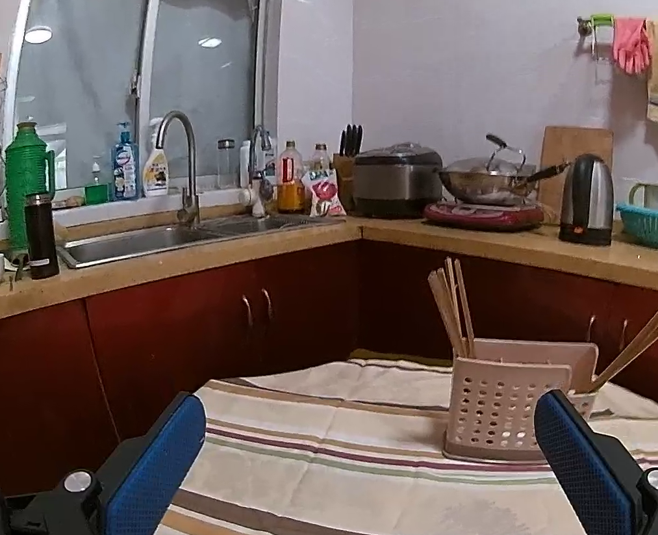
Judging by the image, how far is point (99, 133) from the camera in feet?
4.036

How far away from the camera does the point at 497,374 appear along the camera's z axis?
40.2 cm

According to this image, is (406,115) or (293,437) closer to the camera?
(293,437)

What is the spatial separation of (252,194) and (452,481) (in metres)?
1.230

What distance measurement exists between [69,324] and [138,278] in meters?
0.169

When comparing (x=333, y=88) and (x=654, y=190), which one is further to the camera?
(x=333, y=88)

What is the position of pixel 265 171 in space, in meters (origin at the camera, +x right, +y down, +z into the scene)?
(-0.240, -0.353, 1.449)

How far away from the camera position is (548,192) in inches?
47.03

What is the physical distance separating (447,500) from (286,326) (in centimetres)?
69.6

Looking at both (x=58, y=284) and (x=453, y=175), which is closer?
(x=58, y=284)

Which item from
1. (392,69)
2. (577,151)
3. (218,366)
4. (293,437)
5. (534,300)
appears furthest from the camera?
(392,69)

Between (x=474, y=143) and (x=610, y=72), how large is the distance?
0.612m

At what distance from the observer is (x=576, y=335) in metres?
0.752

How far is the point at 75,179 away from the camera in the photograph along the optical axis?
1192 mm

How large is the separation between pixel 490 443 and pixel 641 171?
113.2cm

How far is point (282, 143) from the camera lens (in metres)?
1.522

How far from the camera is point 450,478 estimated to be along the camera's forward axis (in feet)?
1.346

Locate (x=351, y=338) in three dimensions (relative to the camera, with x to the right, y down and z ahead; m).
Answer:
(0.067, 0.217, 1.219)

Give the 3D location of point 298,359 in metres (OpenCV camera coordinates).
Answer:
(-0.085, 0.245, 1.060)

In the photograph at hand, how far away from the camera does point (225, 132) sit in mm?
1599

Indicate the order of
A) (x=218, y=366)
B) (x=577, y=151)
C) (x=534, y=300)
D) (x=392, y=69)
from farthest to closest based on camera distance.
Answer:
(x=392, y=69) → (x=577, y=151) → (x=218, y=366) → (x=534, y=300)

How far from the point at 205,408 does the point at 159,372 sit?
0.272 meters

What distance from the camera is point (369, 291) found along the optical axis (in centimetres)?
119.7
